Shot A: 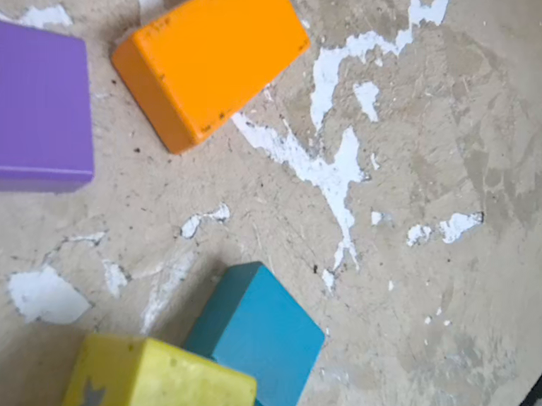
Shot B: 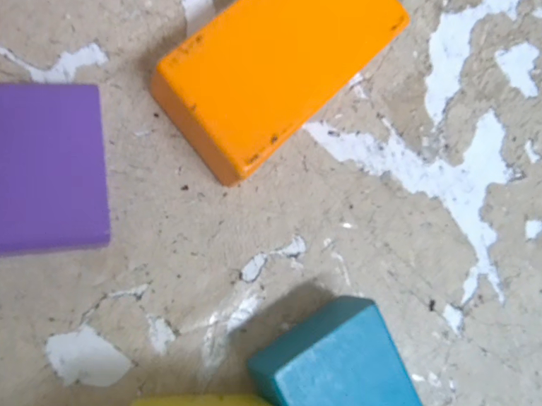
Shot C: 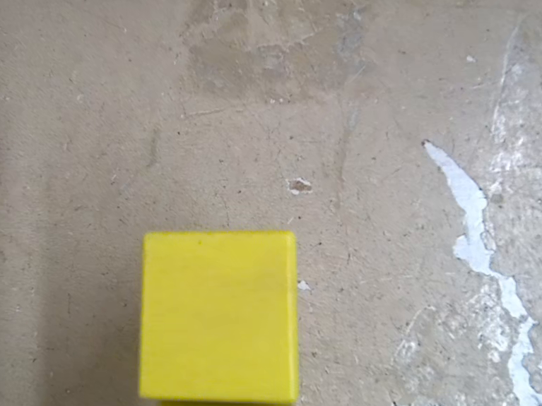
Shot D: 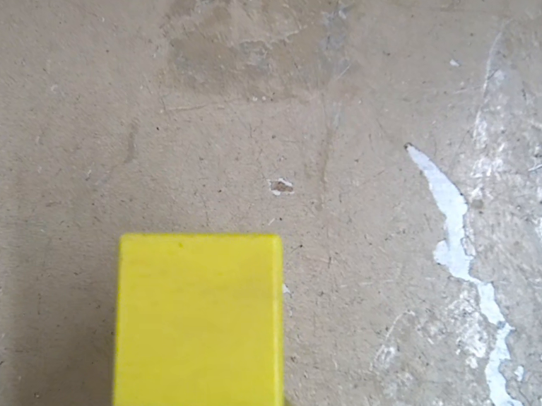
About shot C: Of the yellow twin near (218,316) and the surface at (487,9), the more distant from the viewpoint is the surface at (487,9).
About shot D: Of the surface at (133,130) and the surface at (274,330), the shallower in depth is the surface at (274,330).
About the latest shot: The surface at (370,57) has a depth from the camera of 20.5 centimeters.
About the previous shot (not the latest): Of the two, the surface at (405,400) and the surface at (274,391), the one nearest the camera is the surface at (274,391).
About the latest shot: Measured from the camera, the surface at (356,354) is 18.3 centimeters away.
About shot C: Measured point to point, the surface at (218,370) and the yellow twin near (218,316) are 0.9 centimeters apart.
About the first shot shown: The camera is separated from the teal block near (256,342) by 11.8 centimeters.
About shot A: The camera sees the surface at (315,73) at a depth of 17.7 centimeters.
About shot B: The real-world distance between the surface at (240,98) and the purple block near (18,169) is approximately 4.6 centimeters.
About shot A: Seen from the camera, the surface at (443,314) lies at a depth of 21.0 centimeters.
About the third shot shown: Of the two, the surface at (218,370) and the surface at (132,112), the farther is the surface at (132,112).
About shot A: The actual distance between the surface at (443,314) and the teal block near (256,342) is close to 12.2 centimeters.
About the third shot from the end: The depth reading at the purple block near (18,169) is 8.4 centimeters.
